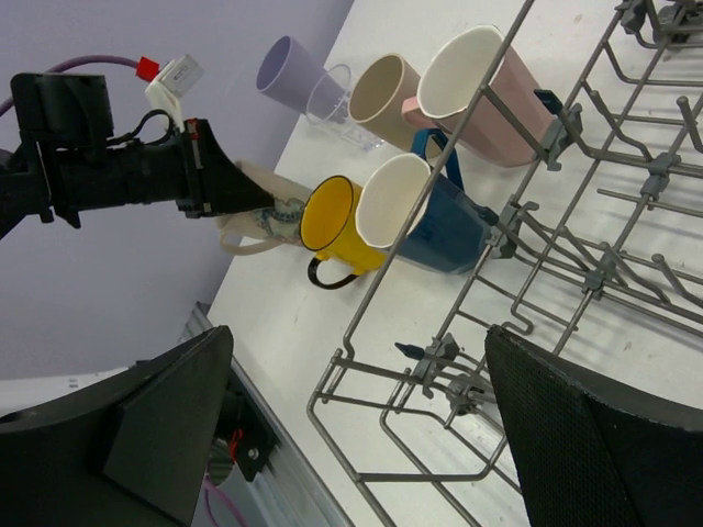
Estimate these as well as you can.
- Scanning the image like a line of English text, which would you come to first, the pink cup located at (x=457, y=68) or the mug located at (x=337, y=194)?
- The mug
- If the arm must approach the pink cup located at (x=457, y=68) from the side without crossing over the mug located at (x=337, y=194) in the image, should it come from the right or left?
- Right
